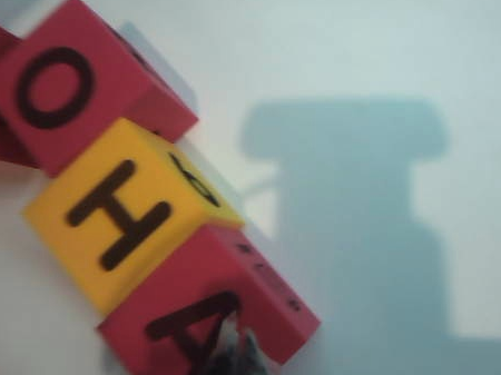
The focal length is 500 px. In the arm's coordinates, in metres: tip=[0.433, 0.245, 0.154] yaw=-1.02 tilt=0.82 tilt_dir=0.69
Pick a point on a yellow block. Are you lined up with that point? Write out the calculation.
Yellow block: pixel (133, 197)
Spot straight below the gripper: (290, 323)
Offset right in the picture ≈ -0.054 m
Offset up in the picture ≈ 0.039 m
Picture right, in the arm's axes = (cos(yaw), sin(yaw)) = (cos(-1.02), sin(-1.02)) = (0.523, -0.852)
Picture up, in the arm's axes = (-sin(yaw), cos(yaw)) = (0.852, 0.523)
Move = offset right × picture right + offset up × picture up = -0.054 × (0.523, -0.852) + 0.039 × (0.852, 0.523) = (0.005, 0.066) m
Goal = tip + move = (0.433, 0.245) + (0.005, 0.066) = (0.438, 0.311) m
Length of the move = √(0.005² + 0.066²) = 0.066 m
Lined up (within 0.02 m)? 0.066 ≥ 0.02, so no
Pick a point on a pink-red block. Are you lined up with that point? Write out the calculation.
Pink-red block: pixel (74, 77)
Spot straight below the gripper: (290, 323)
Offset right in the picture ≈ -0.080 m
Offset up in the picture ≈ 0.083 m
Picture right, in the arm's axes = (cos(yaw), sin(yaw)) = (cos(-1.02), sin(-1.02)) = (0.523, -0.852)
Picture up, in the arm's axes = (-sin(yaw), cos(yaw)) = (0.852, 0.523)
Move = offset right × picture right + offset up × picture up = -0.080 × (0.523, -0.852) + 0.083 × (0.852, 0.523) = (0.029, 0.112) m
Goal = tip + move = (0.433, 0.245) + (0.029, 0.112) = (0.462, 0.357) m
Length of the move = √(0.029² + 0.112²) = 0.116 m
Lined up (within 0.02 m)? 0.116 ≥ 0.02, so no
